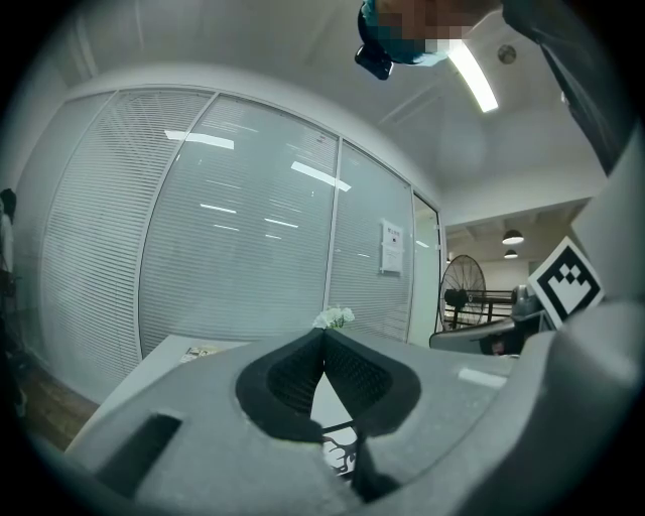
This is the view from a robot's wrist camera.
[request] Quick one: depth of the spot at (346, 159)?
A) 0.13 m
B) 1.17 m
C) 0.26 m
D) 0.56 m
[reply] B
[request] nearer the camera? the spot at (417, 332) or the spot at (242, 293)
A) the spot at (242, 293)
B) the spot at (417, 332)
[reply] A
[request] Can you tell if the spot at (398, 245) is more than 0.8 m away from the camera?
A) Yes
B) No
[reply] A
